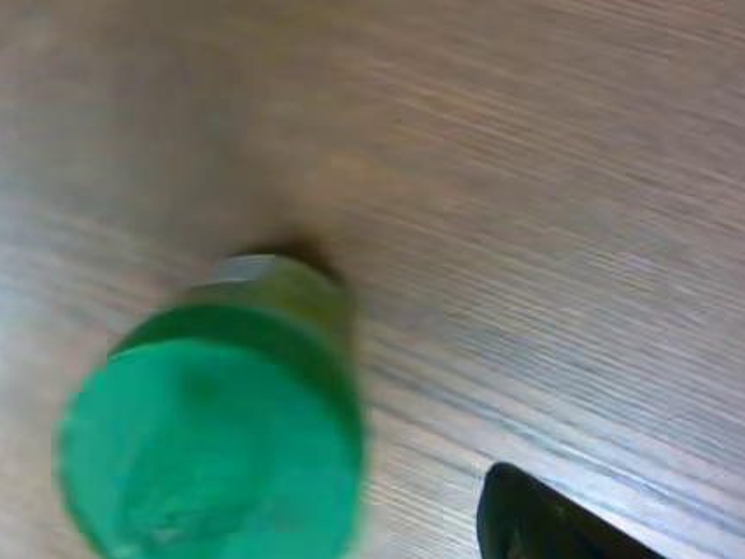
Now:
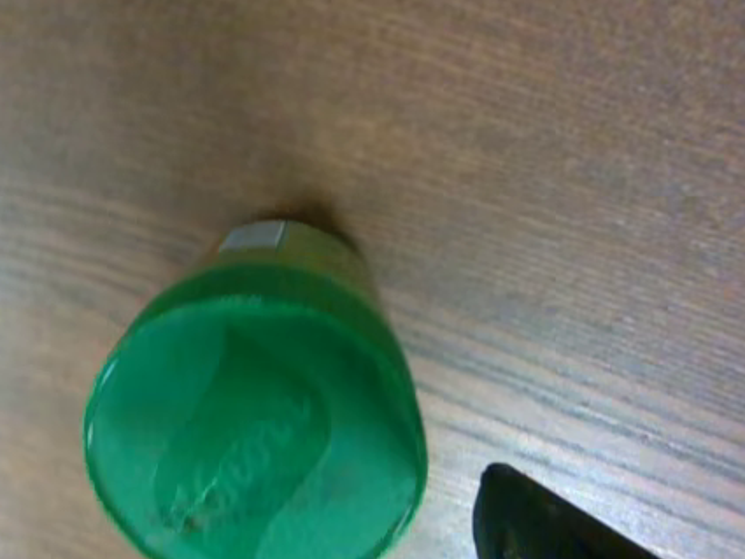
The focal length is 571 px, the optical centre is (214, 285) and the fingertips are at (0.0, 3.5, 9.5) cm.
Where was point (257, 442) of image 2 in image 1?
[211, 472]
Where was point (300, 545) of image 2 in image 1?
out of view
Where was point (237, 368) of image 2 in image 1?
[193, 404]
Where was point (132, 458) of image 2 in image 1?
[99, 478]
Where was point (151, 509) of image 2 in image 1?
[116, 525]
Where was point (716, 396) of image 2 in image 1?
[702, 443]
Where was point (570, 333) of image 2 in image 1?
[553, 372]
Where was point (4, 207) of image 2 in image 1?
[14, 231]
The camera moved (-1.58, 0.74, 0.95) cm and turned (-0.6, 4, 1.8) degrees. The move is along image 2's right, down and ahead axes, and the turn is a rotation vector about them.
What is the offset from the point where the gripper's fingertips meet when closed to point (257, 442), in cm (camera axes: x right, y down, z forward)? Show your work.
In image 1: (211, 472)
Lens distortion: small
Without the rotation = (211, 472) rotated by (0.6, -4, -1.8) degrees = (177, 466)
Parallax in x = 177 - 257 = -80 px
Pixels from centre = 177 - 214 = -37 px
Depth = (focal length * move right - pixels from centre * move ahead) / parallax = (571 * (-1.58) - (-37) * 0.95) / (-80) = (-902.18 - (-35.15)) / (-80) = -867.03 / (-80) = 10.8 cm
Right of the camera = (x - centre x) * depth / focal length = (257 - 214) * 10.8 / 571 = 0.8 cm
Down from the camera = (y - centre y) * depth / focal length = (442 - 285) * 10.8 / 571 = 3.0 cm
From the fingertips = (right, down, depth) - fingertips = (0.8, 3.0, 10.8) - (0.0, 3.5, 9.5) = (0.8, -0.5, 1.3) cm
Is that point where the fingertips would close? maybe
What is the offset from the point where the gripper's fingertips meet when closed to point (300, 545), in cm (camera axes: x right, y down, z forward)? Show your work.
In image 1: out of view, so can't triangulate
Estimated depth ~ 10.4 cm
Right of the camera = (x - centre x) * depth / focal length = (300 - 214) * 10.4 / 571 = 1.6 cm
Down from the camera = (y - centre y) * depth / focal length = (545 - 285) * 10.4 / 571 = 4.7 cm
From the fingertips = (right, down, depth) - fingertips = (1.6, 4.7, 10.4) - (0.0, 3.5, 9.5) = (1.6, 1.2, 0.9) cm
Is that point where the fingertips would close? maybe
